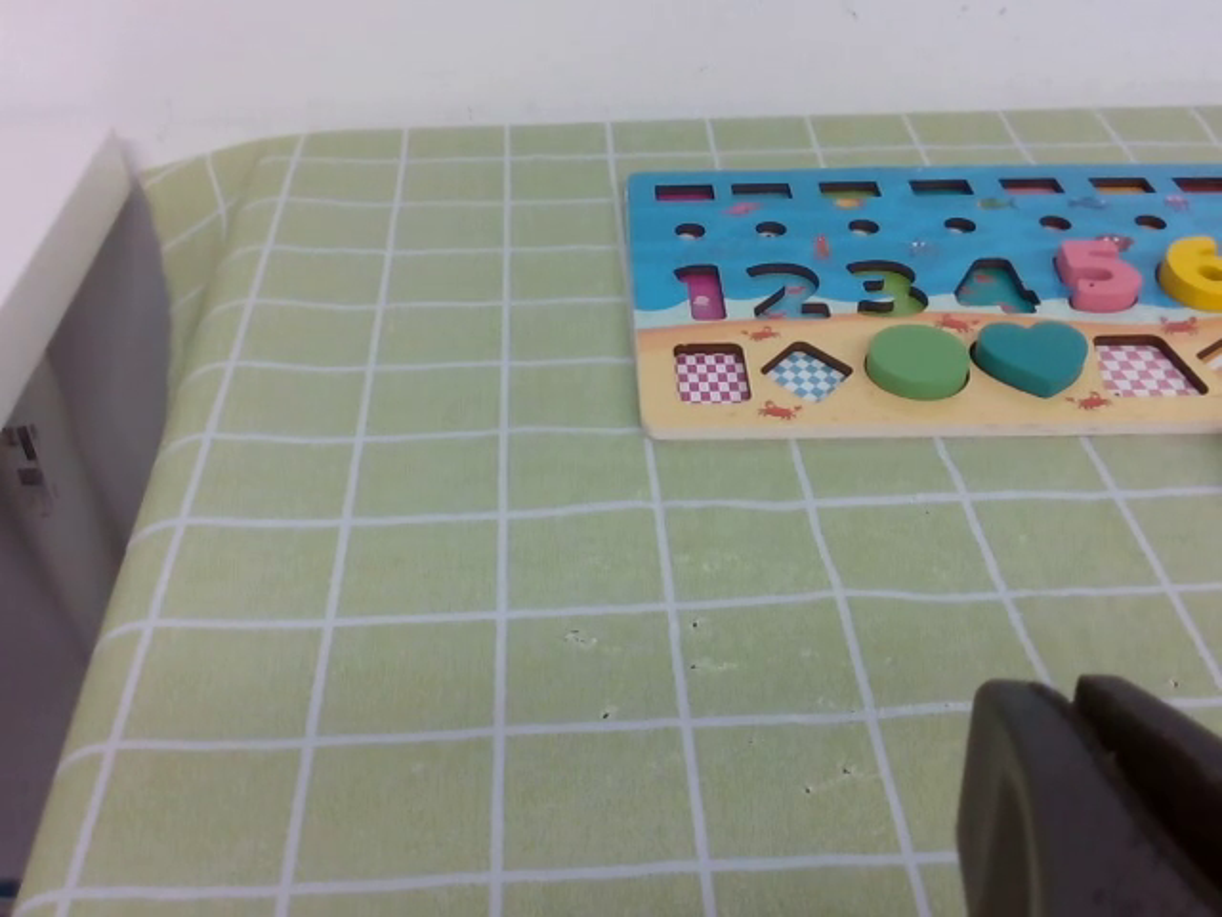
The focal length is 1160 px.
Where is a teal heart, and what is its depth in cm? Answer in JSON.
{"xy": [1033, 356], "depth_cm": 38.8}
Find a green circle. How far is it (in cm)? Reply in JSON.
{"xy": [917, 360], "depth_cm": 38.7}
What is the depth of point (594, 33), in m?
0.543
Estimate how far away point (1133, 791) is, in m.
0.091
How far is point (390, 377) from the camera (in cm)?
39.6
